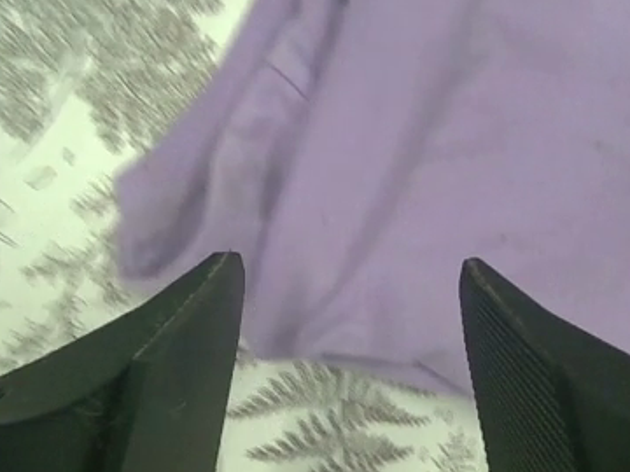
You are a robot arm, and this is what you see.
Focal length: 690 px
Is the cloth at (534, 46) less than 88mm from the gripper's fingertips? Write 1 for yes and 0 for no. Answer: 0
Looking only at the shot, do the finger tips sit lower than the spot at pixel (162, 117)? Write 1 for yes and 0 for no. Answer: 1
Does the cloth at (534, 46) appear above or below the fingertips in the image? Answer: above
